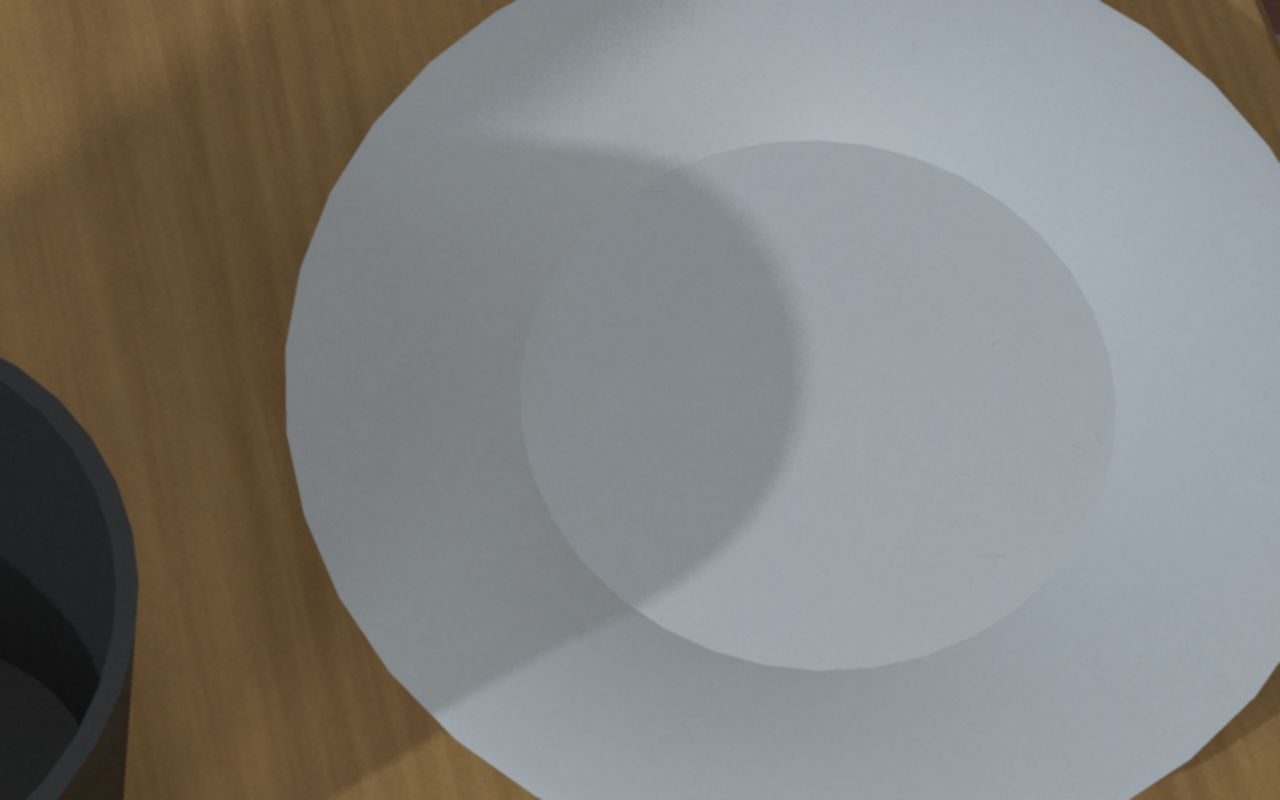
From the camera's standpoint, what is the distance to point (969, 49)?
0.547 meters

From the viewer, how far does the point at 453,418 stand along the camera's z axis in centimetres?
51.6

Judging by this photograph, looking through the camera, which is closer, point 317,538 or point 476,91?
point 317,538

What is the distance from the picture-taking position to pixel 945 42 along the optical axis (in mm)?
548

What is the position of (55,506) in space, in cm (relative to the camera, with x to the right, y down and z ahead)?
(-8.3, 1.5, 44.9)

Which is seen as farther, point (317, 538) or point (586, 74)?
point (586, 74)

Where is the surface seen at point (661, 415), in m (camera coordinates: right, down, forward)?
(0.004, 0.003, 0.522)

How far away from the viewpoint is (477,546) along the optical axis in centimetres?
50.4

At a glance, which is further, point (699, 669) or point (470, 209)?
point (470, 209)

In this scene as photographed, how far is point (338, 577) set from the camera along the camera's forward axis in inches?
19.54

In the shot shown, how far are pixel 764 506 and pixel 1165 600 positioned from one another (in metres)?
0.066

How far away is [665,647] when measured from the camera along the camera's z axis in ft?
1.646

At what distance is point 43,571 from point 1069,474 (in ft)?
0.548

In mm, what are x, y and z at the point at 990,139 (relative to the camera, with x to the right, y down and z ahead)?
(60, -45, 544)

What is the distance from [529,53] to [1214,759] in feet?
0.545

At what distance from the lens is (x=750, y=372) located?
0.526 metres

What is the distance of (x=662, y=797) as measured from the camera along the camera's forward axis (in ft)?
1.580

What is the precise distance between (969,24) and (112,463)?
16.5 centimetres

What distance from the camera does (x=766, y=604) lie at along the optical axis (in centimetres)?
50.7

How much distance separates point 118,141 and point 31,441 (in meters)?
0.121

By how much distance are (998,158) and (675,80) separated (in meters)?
0.057
